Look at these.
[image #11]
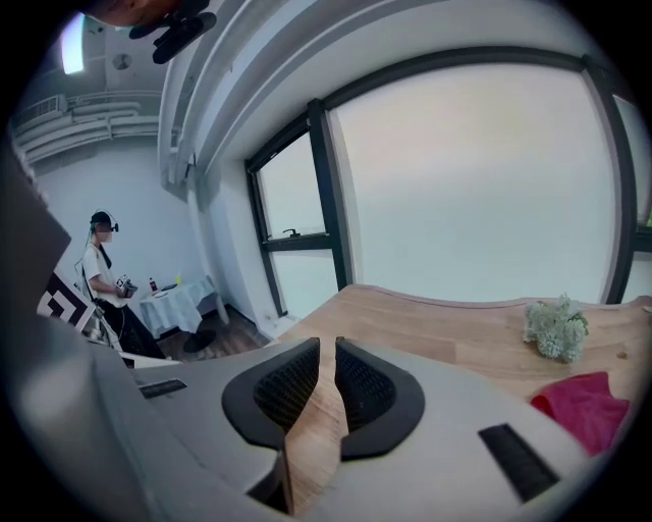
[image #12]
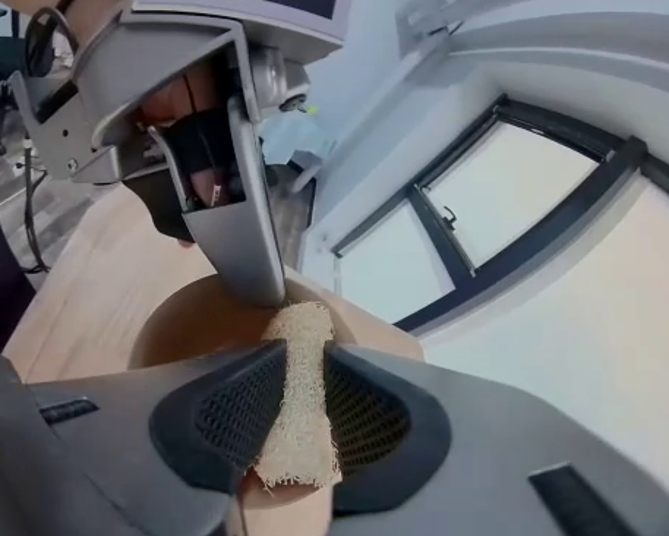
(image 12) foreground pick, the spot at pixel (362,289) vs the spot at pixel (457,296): the spot at pixel (457,296)
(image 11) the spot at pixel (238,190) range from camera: 126.2 cm
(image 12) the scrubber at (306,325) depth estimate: 11.8 cm
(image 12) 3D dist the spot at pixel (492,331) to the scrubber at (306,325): 89.9 cm
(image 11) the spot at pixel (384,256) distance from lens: 82.8 cm
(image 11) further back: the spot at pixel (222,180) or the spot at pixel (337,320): the spot at pixel (222,180)
